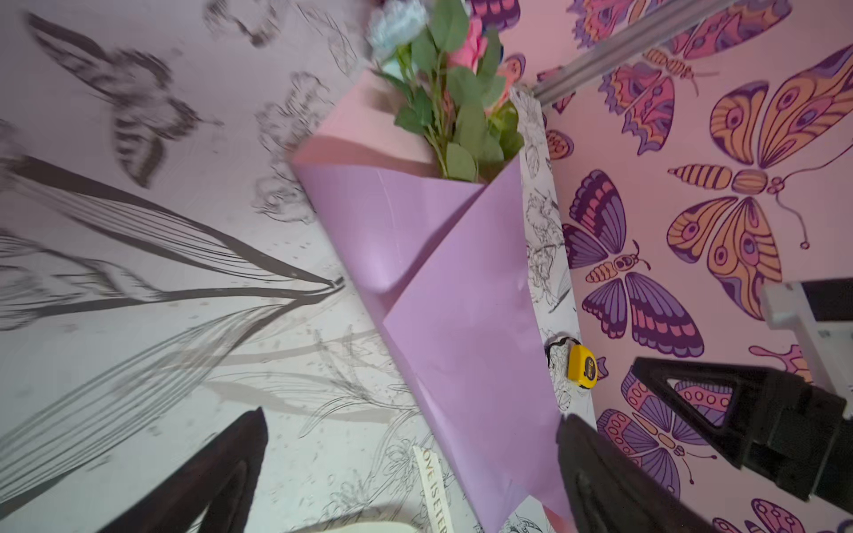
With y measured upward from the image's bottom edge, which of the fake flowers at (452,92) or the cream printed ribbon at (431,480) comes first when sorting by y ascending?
the cream printed ribbon
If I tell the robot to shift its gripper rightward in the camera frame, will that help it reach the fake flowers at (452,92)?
yes
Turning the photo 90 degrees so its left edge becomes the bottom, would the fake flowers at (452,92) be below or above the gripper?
above
